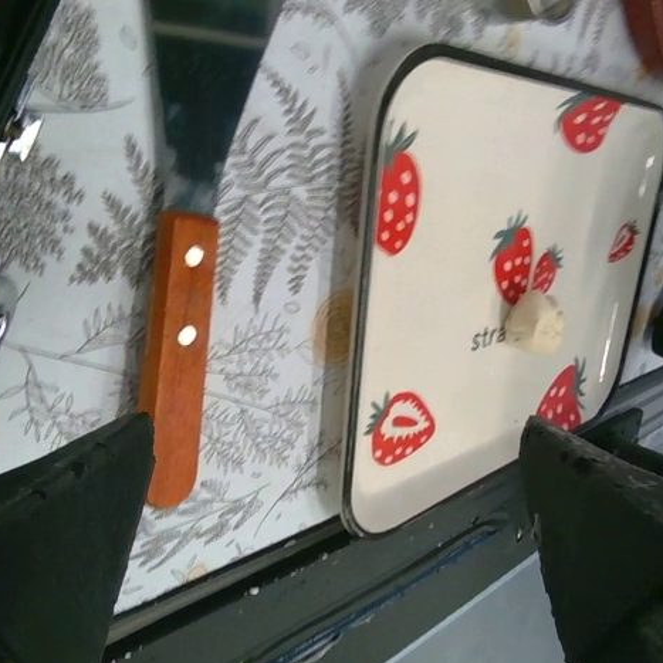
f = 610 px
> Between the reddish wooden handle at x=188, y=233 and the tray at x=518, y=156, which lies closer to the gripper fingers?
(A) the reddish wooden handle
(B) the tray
(A)
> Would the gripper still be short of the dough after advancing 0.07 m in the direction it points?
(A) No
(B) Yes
(B)
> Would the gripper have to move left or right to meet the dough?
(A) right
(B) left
(A)
